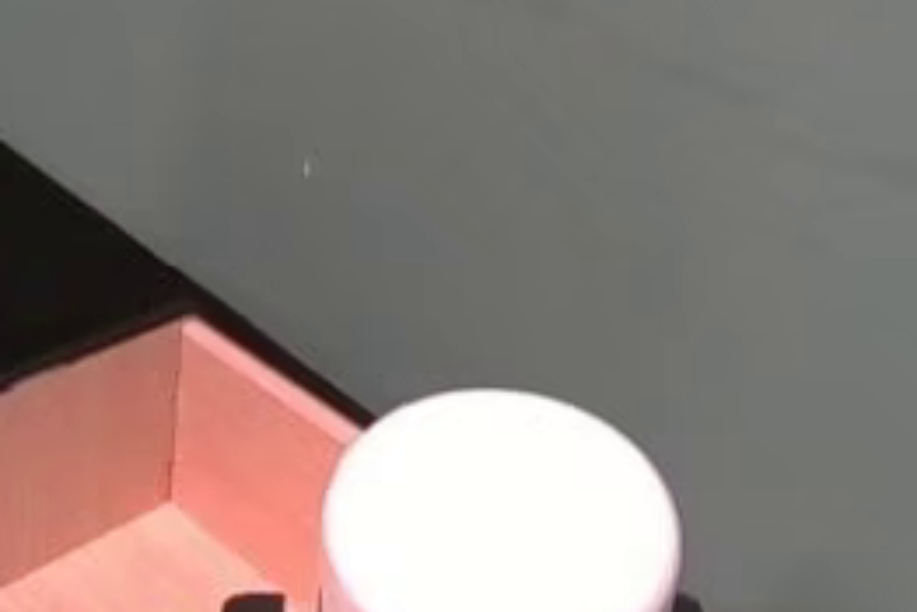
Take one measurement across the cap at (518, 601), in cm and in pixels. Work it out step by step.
Real size ≈ 3.1 cm
Edges: (324, 595), (670, 607)
Apparent size = √((670 - 324)² + (607 - 595)²) = 346 px
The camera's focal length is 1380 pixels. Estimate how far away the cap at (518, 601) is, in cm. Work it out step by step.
Depth = focal length · real size / apparent size = 1380 · 3.1 / 346 = 12.4 cm
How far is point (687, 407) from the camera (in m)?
0.433
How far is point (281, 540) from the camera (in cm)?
32.0
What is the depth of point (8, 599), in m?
0.312
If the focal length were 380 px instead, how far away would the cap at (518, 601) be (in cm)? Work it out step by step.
Depth = focal length · real size / apparent size = 380 · 3.1 / 346 = 3.4 cm
